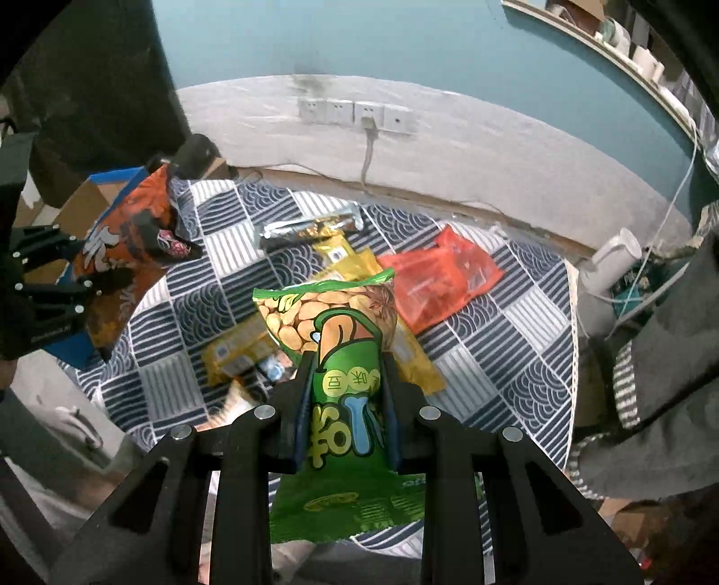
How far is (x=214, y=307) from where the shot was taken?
320mm

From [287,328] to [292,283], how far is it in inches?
8.74

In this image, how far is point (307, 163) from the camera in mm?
896

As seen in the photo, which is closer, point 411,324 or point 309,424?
point 309,424

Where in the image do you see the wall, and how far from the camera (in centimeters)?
(450, 149), 69.7 centimeters

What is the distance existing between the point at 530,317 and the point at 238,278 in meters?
0.382

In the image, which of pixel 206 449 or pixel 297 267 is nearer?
pixel 206 449

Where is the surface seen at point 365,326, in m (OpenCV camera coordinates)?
(0.007, 0.015, 0.114)

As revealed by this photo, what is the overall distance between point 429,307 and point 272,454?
27.1cm

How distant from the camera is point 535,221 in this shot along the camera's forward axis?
2.579 feet

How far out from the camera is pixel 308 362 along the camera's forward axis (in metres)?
0.105

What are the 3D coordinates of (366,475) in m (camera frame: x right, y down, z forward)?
(0.006, 0.058, 0.074)

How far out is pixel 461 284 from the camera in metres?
0.309

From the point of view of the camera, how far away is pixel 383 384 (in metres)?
0.097

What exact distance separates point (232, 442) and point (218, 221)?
38.0 centimetres

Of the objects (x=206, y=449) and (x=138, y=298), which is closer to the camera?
(x=206, y=449)

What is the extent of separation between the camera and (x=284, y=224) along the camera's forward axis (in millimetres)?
350

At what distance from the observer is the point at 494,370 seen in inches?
11.04
